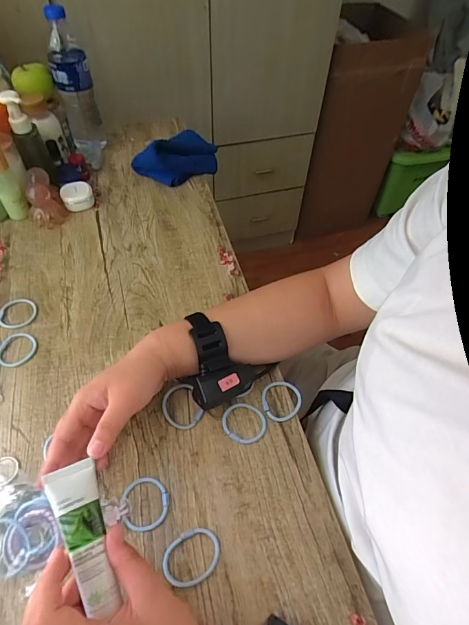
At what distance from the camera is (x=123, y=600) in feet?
0.91

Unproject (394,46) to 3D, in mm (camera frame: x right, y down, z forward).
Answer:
(476, -794, 1138)

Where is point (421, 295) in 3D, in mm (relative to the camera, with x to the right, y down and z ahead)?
(142, -13, 289)

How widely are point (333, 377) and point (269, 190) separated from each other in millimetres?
974

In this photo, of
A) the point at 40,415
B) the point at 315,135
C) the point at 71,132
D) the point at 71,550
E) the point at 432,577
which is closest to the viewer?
the point at 432,577

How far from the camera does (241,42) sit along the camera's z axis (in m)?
1.05

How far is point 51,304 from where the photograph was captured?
53.3 centimetres

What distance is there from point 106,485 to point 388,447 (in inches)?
10.95

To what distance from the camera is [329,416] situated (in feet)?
1.47

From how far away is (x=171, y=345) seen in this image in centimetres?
40.8

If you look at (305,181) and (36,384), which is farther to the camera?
(305,181)

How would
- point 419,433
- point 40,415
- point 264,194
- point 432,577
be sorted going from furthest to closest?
point 264,194 → point 40,415 → point 419,433 → point 432,577

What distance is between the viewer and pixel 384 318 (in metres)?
0.31

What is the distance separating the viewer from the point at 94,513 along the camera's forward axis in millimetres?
299

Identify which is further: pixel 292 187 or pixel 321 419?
pixel 292 187

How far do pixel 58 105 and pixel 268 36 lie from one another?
0.68m

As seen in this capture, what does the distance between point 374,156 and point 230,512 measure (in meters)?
1.42

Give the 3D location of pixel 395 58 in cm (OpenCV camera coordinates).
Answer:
(48.8, -77.2, 115.8)

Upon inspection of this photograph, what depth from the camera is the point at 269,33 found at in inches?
41.95

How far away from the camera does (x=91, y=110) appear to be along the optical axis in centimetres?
71.9

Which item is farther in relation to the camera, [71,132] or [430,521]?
[71,132]

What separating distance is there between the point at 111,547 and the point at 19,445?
191mm

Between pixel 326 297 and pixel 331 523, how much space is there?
0.24 m
